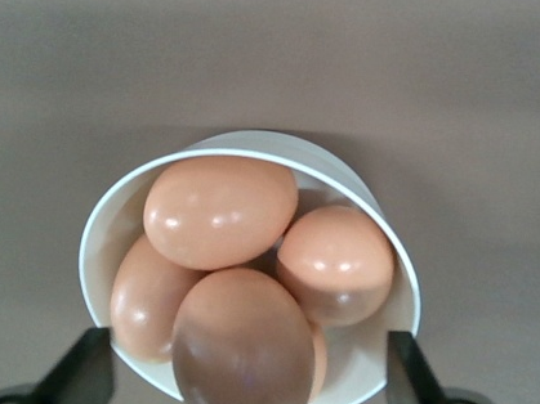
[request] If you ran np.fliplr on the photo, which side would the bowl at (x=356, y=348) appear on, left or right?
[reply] left
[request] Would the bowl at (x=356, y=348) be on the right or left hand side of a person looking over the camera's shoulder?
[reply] right
